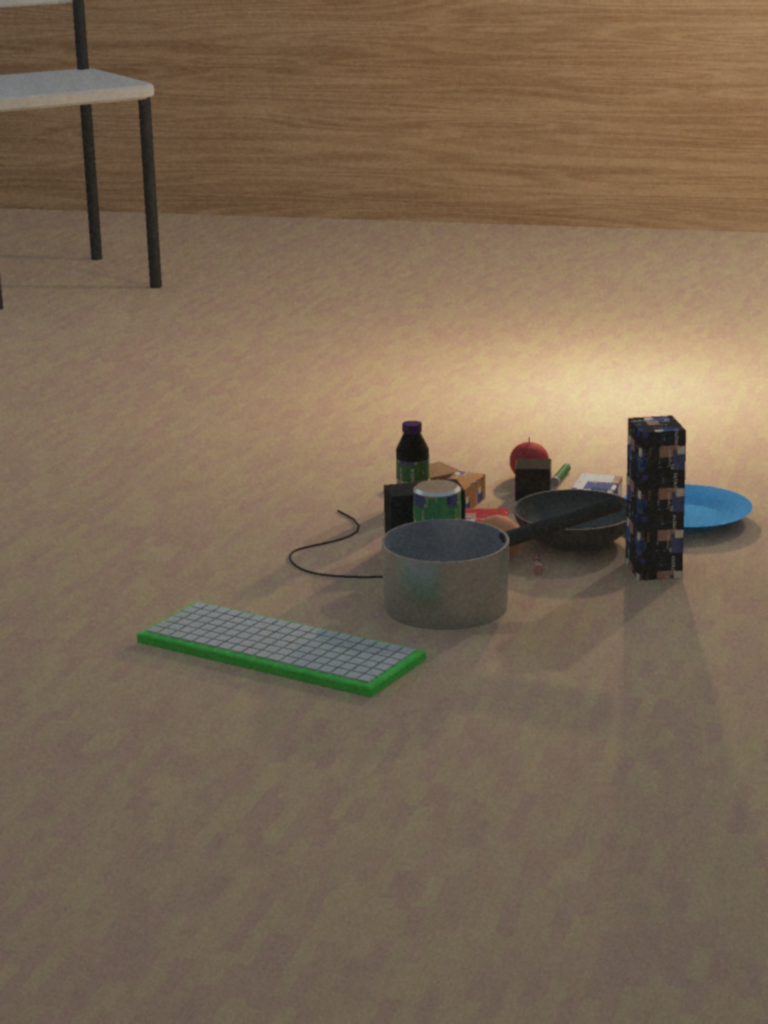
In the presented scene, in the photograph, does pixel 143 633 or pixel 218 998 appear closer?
pixel 218 998

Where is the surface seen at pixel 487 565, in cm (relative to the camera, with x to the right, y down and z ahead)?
(13.4, 6.9, 256.6)

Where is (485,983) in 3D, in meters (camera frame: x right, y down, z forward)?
(0.092, 0.427, 1.792)

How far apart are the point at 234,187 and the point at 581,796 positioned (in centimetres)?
348.7

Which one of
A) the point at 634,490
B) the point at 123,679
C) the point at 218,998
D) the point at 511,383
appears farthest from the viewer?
the point at 511,383

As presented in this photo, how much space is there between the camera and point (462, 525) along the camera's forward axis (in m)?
2.70

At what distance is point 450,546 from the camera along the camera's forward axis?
271.3cm

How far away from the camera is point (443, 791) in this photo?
2.15m

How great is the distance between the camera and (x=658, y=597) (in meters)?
2.67

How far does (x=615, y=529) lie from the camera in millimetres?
2803

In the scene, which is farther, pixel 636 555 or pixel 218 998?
pixel 636 555

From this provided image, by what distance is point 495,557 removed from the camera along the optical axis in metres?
2.57

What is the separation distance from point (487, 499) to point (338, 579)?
0.40 meters

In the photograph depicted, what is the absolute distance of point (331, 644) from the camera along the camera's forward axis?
8.207 feet

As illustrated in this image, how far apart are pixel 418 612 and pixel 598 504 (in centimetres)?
29.8

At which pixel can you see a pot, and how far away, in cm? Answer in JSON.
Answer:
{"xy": [466, 581], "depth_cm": 255.8}

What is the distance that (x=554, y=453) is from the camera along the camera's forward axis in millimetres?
3288

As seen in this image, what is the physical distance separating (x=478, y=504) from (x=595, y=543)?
293 millimetres
